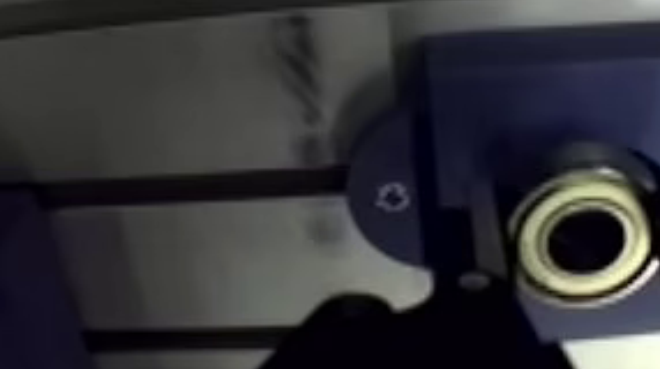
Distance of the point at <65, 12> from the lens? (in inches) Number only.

8.5

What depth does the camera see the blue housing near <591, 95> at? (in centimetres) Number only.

18.3

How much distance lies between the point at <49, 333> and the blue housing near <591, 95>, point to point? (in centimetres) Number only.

15.5

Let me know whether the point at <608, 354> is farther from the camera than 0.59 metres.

No

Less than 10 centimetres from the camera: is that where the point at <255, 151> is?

No

